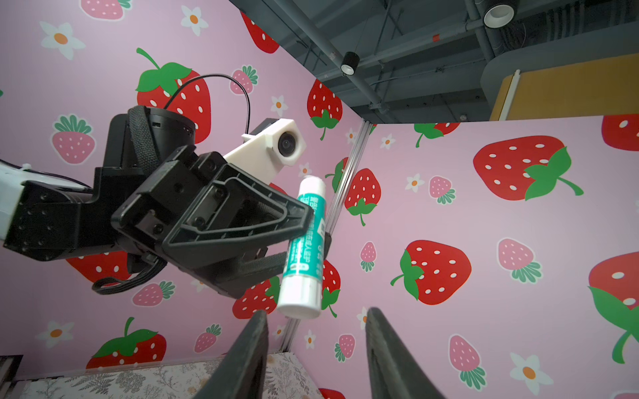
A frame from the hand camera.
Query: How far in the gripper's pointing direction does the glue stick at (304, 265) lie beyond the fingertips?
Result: About 2.0cm.
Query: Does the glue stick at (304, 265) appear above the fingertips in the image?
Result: Yes.
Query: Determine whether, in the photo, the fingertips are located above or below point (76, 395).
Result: Above.
